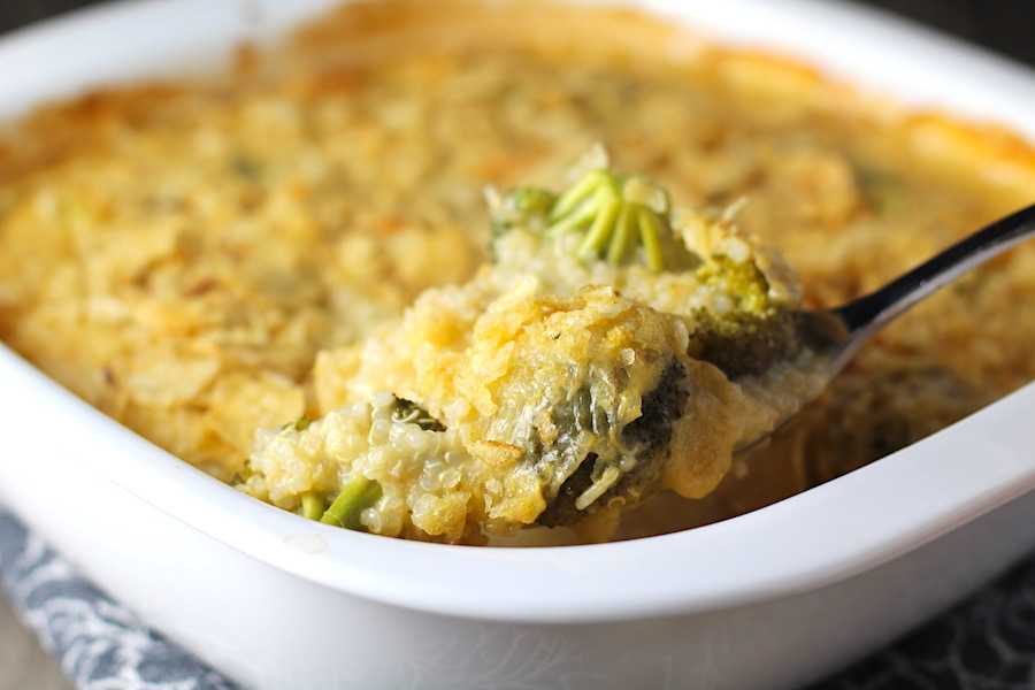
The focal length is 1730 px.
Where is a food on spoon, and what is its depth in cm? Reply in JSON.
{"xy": [551, 373], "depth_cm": 25.6}
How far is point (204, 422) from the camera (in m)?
0.31
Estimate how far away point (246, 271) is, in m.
0.35
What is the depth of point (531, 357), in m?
0.26
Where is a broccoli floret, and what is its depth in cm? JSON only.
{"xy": [600, 219], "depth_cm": 29.3}
